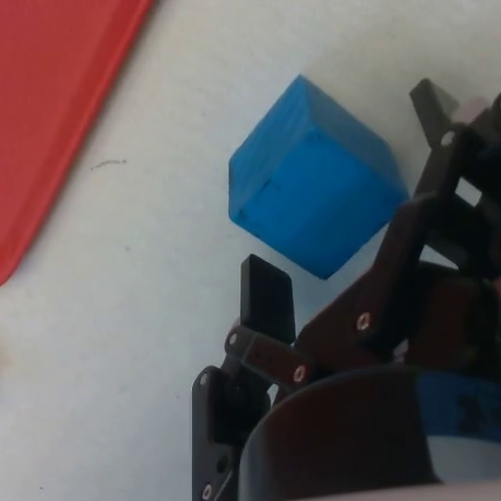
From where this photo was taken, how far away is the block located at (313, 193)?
23.9 centimeters

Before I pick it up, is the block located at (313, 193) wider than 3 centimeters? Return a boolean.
True

